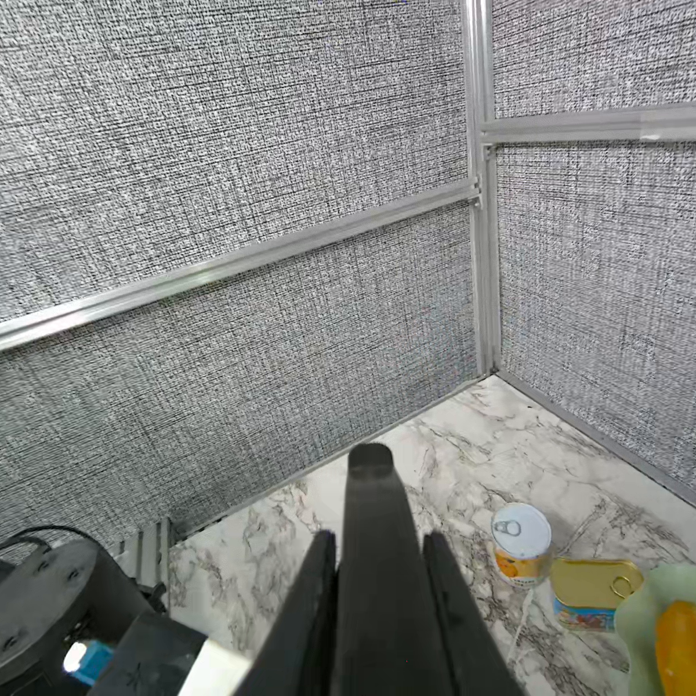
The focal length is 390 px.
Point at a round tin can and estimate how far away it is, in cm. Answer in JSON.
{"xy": [521, 528], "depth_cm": 50.2}
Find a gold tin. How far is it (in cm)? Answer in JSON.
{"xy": [590, 586], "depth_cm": 44.6}
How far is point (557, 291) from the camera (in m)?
0.697
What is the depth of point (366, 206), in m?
0.682
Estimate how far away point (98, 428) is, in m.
0.608
